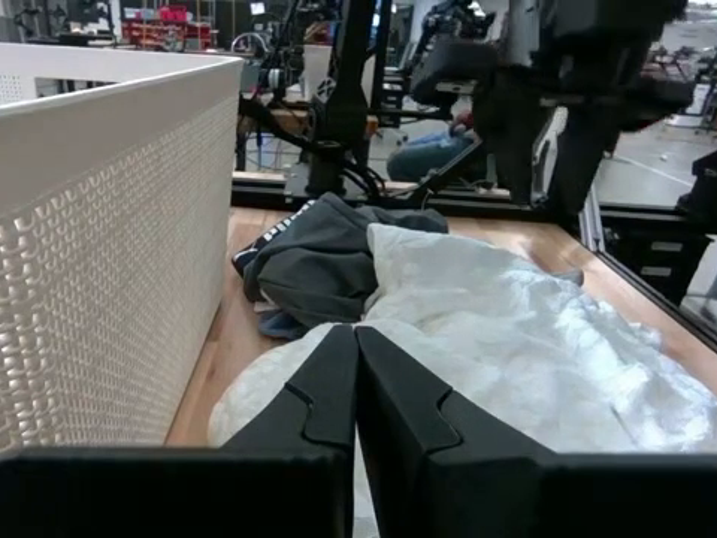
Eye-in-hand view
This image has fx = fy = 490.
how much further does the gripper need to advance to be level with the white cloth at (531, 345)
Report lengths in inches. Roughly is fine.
6

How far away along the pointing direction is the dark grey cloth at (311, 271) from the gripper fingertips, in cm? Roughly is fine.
29

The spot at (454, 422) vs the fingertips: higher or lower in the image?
Lower.

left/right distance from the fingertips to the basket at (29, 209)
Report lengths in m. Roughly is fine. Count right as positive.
-0.08

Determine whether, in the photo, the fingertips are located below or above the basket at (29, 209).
Below.

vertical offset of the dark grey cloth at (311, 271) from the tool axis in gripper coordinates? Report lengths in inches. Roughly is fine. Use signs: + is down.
3

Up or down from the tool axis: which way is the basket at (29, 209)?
up

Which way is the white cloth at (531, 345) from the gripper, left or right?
right

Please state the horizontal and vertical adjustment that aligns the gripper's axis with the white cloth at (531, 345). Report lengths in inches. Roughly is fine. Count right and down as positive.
[5, 3]

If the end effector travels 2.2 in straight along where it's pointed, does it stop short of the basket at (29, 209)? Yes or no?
No.

